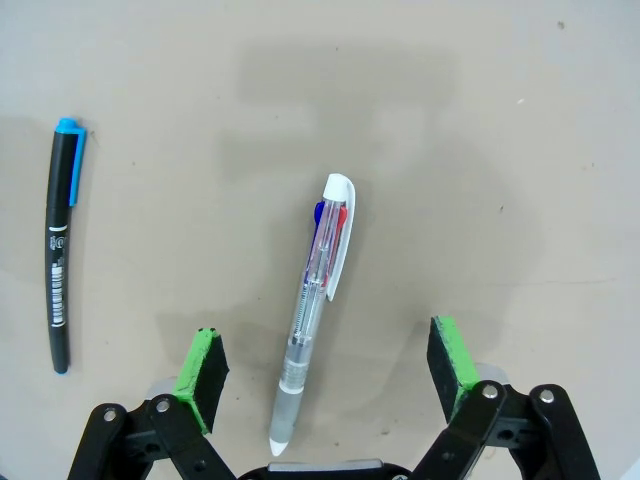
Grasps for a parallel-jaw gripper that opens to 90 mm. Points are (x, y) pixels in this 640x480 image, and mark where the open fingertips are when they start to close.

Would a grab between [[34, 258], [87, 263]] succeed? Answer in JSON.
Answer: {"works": true}

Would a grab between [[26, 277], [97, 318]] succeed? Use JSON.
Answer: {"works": true}

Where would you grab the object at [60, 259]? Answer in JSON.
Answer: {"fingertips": [[35, 252], [85, 275]]}

